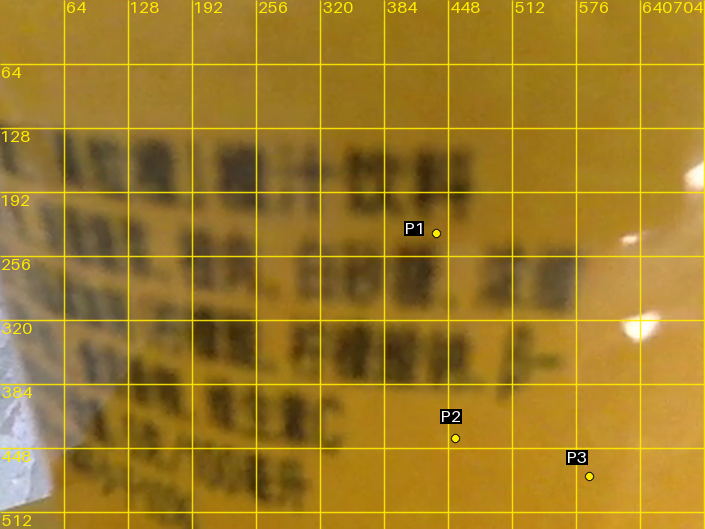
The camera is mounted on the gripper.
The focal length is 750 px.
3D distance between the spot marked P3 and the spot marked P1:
19 mm
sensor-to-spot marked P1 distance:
47 mm
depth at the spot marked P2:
49 mm
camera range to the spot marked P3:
50 mm
